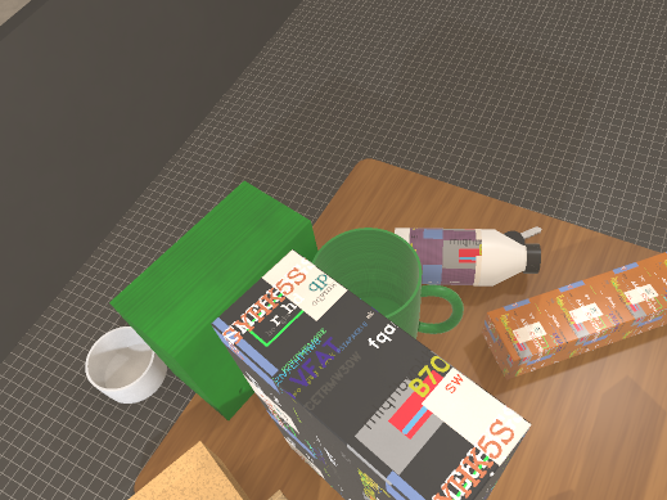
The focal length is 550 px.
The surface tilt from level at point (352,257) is 89 degrees.
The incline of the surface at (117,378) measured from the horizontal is 0 degrees.
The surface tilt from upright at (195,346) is 1 degree.
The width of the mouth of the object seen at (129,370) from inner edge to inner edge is 6.4 cm.
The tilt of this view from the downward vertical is 36 degrees.
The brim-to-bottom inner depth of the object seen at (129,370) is 3.4 cm.
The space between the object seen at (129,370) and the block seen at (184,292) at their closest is 0.9 cm.
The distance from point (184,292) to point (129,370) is 18.1 cm.
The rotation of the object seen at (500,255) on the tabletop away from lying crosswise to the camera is 6 degrees.
